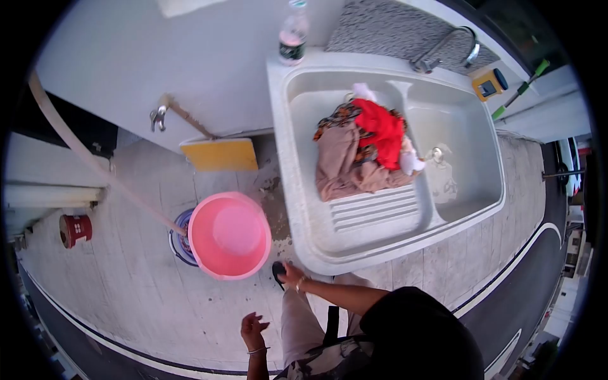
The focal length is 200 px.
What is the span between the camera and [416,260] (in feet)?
4.186

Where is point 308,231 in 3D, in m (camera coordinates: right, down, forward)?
(0.010, 0.065, 0.384)

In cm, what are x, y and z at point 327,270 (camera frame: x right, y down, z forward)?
(5.0, 14.7, 37.8)

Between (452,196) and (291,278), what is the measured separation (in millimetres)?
760

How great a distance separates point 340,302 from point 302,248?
0.649 feet

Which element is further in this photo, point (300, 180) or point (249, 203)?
point (249, 203)

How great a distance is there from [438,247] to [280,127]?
157.2cm

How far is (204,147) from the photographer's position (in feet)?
2.870

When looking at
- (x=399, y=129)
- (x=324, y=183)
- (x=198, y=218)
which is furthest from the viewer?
(x=198, y=218)

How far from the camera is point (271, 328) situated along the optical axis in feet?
3.918

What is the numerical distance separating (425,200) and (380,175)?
198 mm

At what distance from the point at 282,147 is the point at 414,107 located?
1.820ft

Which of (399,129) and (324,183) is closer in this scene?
(399,129)

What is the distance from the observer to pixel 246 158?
100.1cm

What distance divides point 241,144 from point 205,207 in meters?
0.377

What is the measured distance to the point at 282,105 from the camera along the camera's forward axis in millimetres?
379

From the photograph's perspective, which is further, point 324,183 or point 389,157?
point 324,183

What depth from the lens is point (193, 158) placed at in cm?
95.4

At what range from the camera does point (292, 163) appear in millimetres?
382

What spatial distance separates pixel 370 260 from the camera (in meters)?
0.388

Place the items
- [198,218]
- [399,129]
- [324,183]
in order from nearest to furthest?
[399,129] < [324,183] < [198,218]

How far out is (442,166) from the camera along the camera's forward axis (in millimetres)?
630

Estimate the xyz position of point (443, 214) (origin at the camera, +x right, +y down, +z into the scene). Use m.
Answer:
(0.604, 0.068, 0.681)
